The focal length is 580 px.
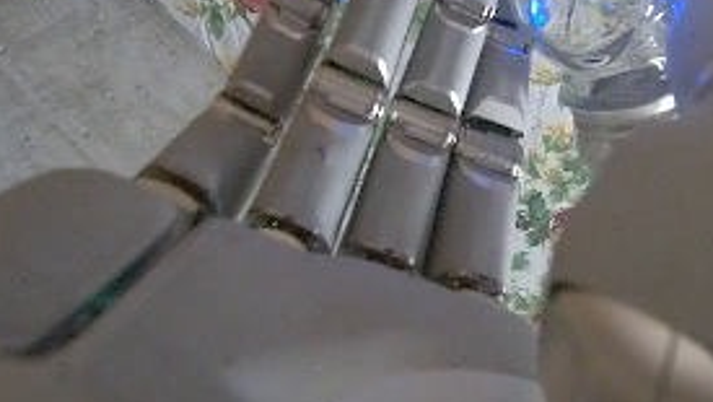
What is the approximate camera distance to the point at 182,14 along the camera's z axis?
2.394 ft

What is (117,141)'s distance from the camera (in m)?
0.652

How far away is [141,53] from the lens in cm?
72.0

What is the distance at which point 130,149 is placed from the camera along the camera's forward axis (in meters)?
0.658
